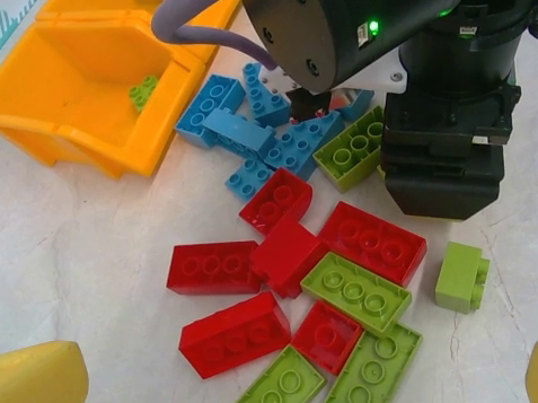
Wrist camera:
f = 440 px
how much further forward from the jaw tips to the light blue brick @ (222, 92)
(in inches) 12.5 inches
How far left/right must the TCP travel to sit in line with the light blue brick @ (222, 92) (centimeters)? Left: 6.9 centimeters
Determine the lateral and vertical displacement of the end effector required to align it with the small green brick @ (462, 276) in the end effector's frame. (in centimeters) Right: 8.9 centimeters / down: 7.5 centimeters
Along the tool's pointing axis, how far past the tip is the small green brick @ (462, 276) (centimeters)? 13.4 centimeters
